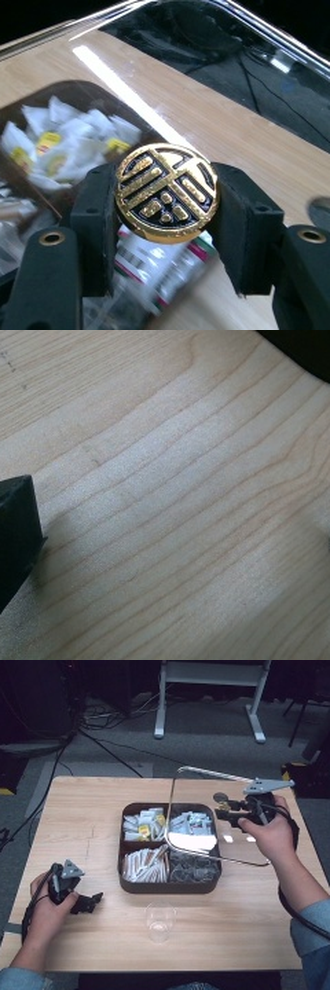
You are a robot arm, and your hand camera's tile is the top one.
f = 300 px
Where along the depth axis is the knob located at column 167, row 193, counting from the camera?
about 9.2 cm
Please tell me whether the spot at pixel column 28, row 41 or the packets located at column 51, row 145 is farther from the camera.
the spot at pixel column 28, row 41
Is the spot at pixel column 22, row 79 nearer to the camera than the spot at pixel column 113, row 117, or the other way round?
the spot at pixel column 113, row 117
